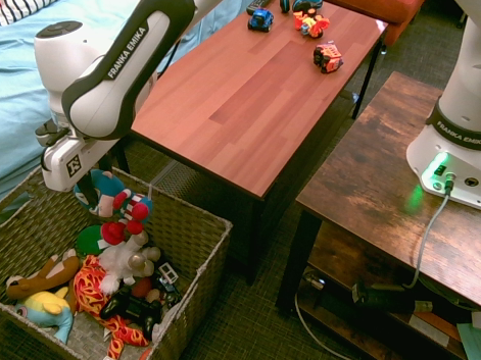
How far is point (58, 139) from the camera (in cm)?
65.1
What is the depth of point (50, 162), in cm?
64.4
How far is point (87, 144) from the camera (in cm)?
70.7
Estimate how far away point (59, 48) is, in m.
0.587
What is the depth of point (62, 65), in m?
0.600
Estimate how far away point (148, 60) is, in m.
0.520
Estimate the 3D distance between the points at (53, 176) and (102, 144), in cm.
11.5
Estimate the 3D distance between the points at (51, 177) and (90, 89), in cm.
21.4
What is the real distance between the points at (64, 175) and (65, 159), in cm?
2.8
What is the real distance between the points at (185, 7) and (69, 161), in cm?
35.0
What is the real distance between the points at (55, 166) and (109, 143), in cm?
13.5
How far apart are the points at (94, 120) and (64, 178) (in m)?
0.178
